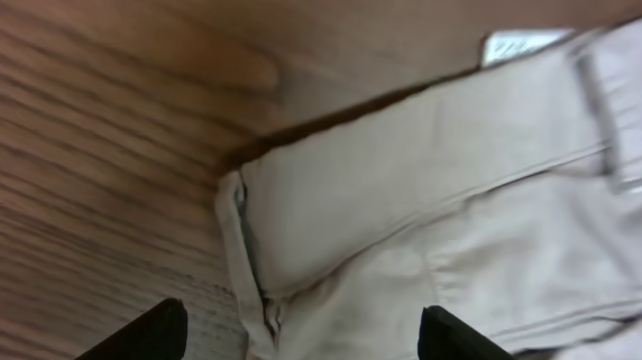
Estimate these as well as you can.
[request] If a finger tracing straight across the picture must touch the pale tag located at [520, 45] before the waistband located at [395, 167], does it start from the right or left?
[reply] right
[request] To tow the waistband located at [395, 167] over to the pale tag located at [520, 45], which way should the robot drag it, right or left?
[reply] right
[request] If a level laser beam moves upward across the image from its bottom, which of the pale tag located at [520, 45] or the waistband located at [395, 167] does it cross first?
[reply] the waistband
